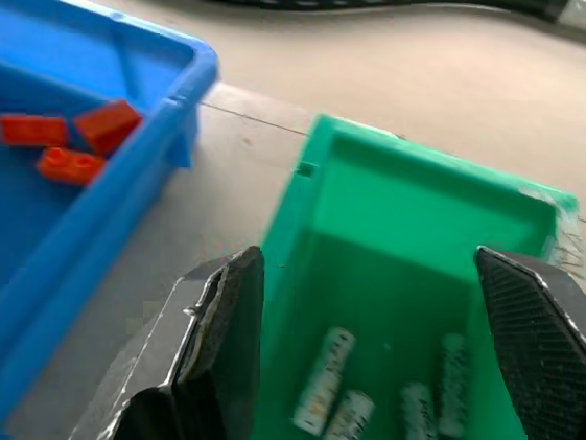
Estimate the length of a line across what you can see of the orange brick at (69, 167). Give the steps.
Actual size ≈ 1.7 cm
Edge pixels: (67, 183), (73, 152)
Size in pixels = √((73 − 67)² + (183 − 152)²) = 32 px
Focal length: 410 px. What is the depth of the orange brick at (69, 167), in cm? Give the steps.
Distance from the camera = focal length × actual size ÷ size in pixels = 410 × 1.7 ÷ 32 = 21.8 cm
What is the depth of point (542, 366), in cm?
7.0
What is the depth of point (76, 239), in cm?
14.7
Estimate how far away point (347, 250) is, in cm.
21.9
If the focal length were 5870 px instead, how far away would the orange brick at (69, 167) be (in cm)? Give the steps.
Distance from the camera = focal length × actual size ÷ size in pixels = 5870 × 1.7 ÷ 32 = 311.8 cm
